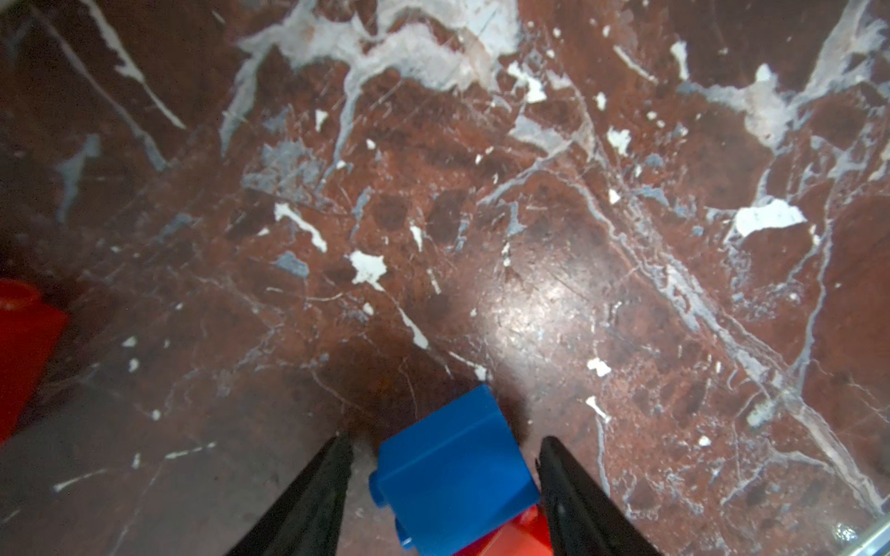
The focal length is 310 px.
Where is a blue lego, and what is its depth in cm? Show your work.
Position in the image: (452, 481)
Edges: (393, 512), (515, 441)
Size in the image = sqrt((515 - 393)^2 + (512 - 441)^2) = 141 px
Actual size: about 3.7 cm
Distance = focal length * actual size / size in the image = 310 * 3.7 / 141 = 8.1 cm
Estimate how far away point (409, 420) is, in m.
0.099
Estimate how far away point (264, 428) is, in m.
0.093
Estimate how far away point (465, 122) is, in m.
0.087
